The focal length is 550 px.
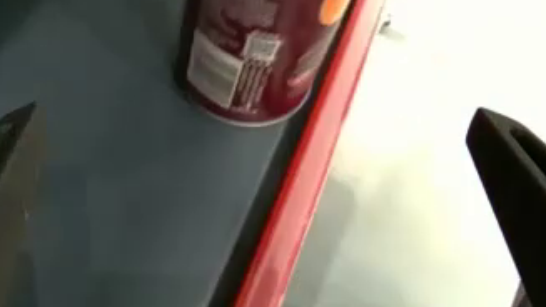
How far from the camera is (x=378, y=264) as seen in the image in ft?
3.568

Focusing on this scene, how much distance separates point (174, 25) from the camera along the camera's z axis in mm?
267

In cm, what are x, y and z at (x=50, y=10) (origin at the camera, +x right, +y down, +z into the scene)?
(-10.8, -6.9, 25.6)

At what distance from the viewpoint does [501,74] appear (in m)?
1.456

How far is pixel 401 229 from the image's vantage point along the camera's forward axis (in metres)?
1.139

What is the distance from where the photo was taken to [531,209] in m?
0.106

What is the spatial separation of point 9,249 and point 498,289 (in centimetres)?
106.0

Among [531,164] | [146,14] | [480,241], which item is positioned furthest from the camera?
[480,241]

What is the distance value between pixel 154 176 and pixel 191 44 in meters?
0.059

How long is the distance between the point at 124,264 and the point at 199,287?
0.099ft

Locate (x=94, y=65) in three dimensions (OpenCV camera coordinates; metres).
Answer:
(-0.083, -0.041, 0.246)

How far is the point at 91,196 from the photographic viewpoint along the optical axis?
21.5cm

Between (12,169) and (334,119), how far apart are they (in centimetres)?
19.6

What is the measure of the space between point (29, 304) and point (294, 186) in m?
0.118

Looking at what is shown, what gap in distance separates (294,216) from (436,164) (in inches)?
41.82

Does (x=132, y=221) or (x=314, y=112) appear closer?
(x=132, y=221)

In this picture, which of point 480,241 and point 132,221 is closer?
point 132,221

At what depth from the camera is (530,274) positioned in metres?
0.106

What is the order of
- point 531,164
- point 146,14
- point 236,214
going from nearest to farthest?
point 531,164, point 236,214, point 146,14

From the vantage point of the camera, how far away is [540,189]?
104 mm

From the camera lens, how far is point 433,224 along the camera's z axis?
113.7 cm

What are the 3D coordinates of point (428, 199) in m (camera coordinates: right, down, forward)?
(0.320, 0.097, 1.181)

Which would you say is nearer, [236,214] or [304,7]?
[304,7]
